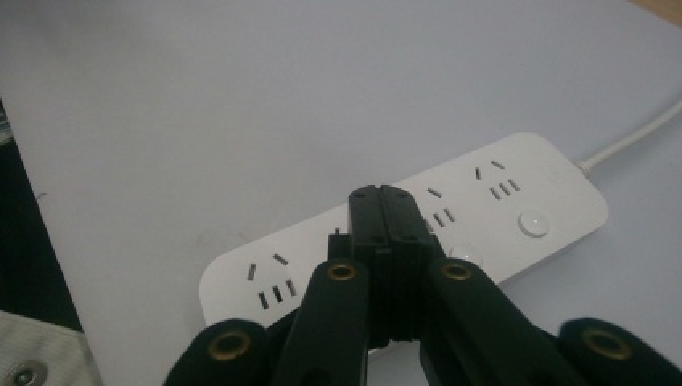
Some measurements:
[request] Using depth, how far is point (168,359) from point (357,60)? Answer in centimeters. Reply in plain English.
[reply] They're about 23.8 cm apart.
[request] Depth reading at point (652,151)? Answer in centimeters. Reply in plain English.
[reply] It's 24.0 cm away.
[request] Tell me the distance from the viewpoint to point (52,89). Answer in centimeters. Reply in plain English.
[reply] It's roughly 25.0 cm from the lens.
[request] Is the separation between point (332,24) and the camera under 62 cm? True or false?
[reply] True
[request] Would you say point (357,60) or point (362,264) is farther from the camera? Reply in plain English.
[reply] That would be point (357,60).
[request] How far from point (367,293) is point (332,24)? Answer in centimeters. Reply in plain English.
[reply] It's about 28.9 cm.
[request] Which has the larger distance to the camera, point (168,359) or point (367,293)? Reply in plain English.
[reply] Probably point (168,359).
